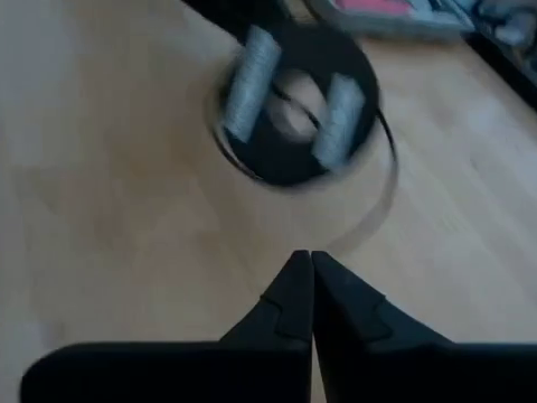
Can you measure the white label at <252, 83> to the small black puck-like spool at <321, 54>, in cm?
roughly 3.2 centimetres
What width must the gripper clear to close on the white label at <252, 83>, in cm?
roughly 1.4 centimetres
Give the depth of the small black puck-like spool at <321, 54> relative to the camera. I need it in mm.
roughly 151 millimetres
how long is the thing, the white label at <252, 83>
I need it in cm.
roughly 4.5 centimetres
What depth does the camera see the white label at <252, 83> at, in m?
roughly 0.149 metres
